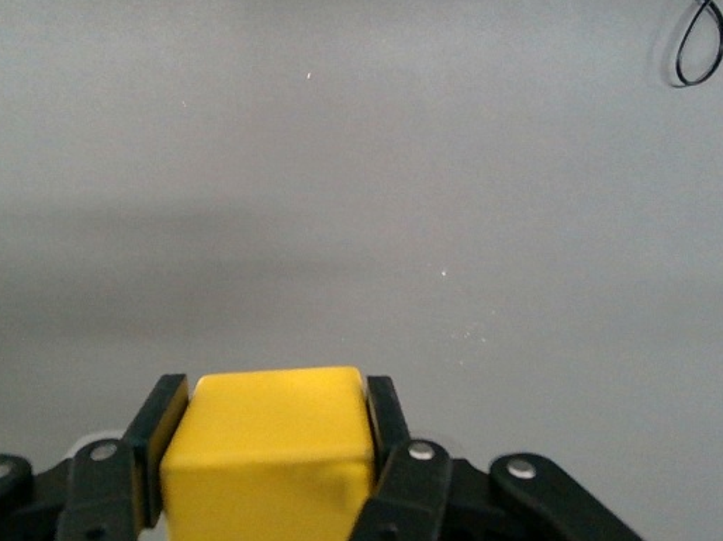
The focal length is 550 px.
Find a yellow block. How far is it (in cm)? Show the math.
Location: (266, 470)
Edge pixels: (162, 460), (372, 460)
Apparent size = 372 - 162 = 210 px
Real size ≈ 4.8 cm
Distance = focal length * real size / apparent size = 550 * 4.8 / 210 = 12.6 cm
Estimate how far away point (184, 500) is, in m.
0.123
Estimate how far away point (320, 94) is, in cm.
50.9
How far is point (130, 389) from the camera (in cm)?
60.2
